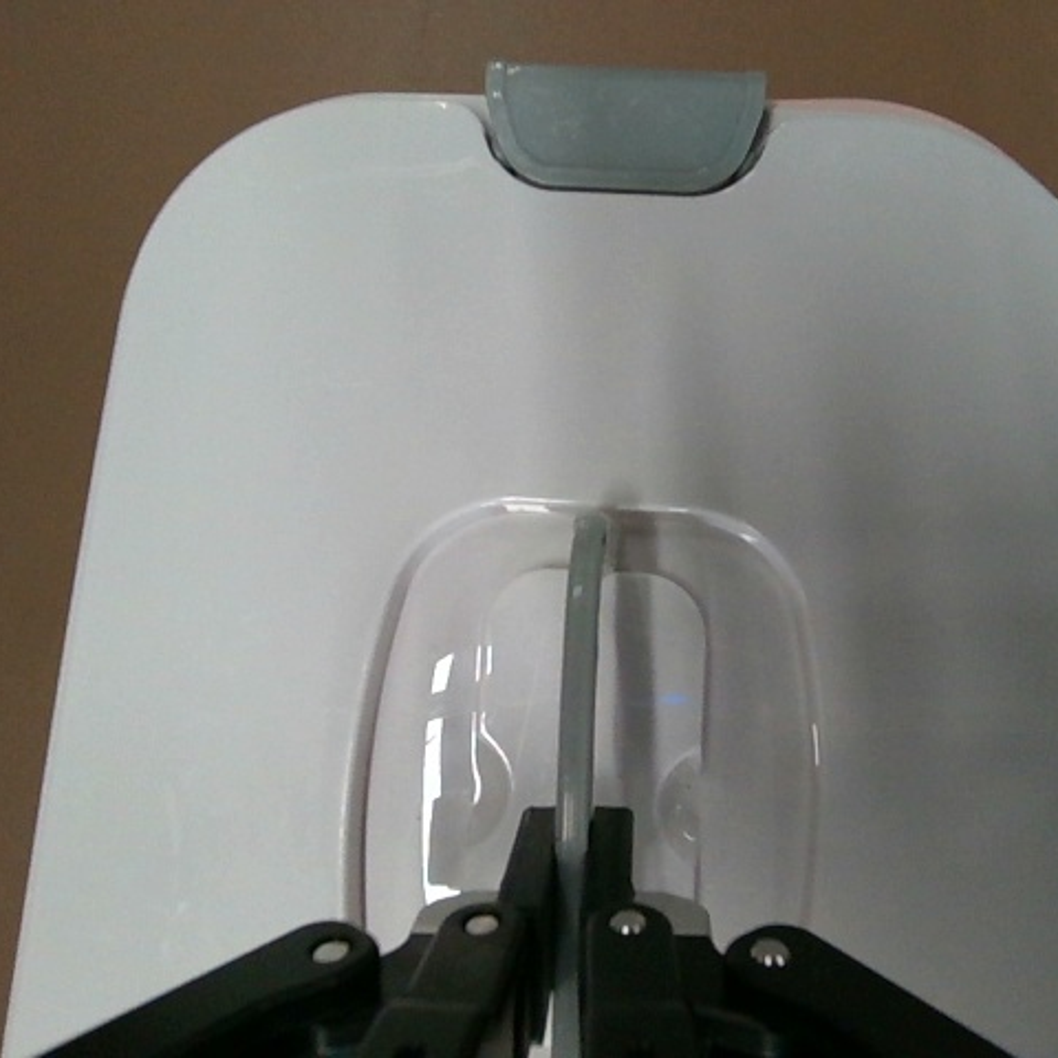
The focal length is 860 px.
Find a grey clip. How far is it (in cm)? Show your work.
Pixel: (574, 126)
Opposite edges: (492, 124), (758, 135)
Apparent size = √((758 − 492)² + (135 − 124)²) = 266 px
True size ≈ 6.3 cm
Distance = focal length × true size ÷ apparent size = 860 × 6.3 ÷ 266 = 20.4 cm
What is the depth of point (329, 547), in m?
0.193
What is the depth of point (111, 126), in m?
0.368
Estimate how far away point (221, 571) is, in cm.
18.8
